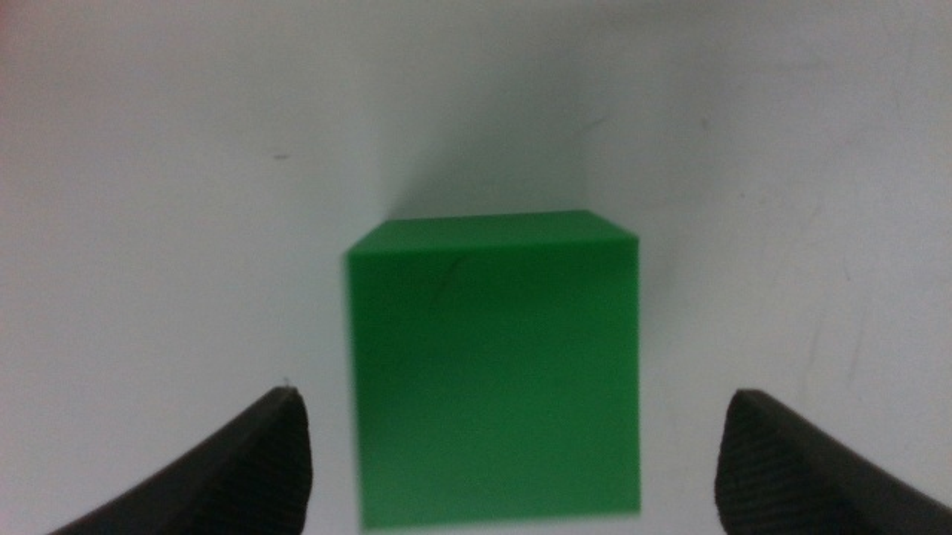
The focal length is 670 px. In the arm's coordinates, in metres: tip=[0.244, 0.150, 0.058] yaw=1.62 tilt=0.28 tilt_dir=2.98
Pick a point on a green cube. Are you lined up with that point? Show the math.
Green cube: at (494, 378)
Where the gripper would land: (507, 452)
Offset right in the picture ≈ -0.002 m
Offset up in the picture ≈ 0.013 m
Picture right, in the arm's axes = (cos(yaw), sin(yaw)) = (cos(1.62), sin(1.62)) = (-0.049, 0.999)
Picture up, in the arm's axes = (-sin(yaw), cos(yaw)) = (-0.999, -0.049)
Move = offset right × picture right + offset up × picture up = -0.002 × (-0.049, 0.999) + 0.013 × (-0.999, -0.049) = (-0.013, -0.003) m
Target = tip + move = (0.244, 0.150) + (-0.013, -0.003) = (0.231, 0.147) m
Length of the move = √((-0.013)² + (-0.003)²) = 0.013 m
Lined up (within 0.02 m)? 0.013 < 0.02, so yes
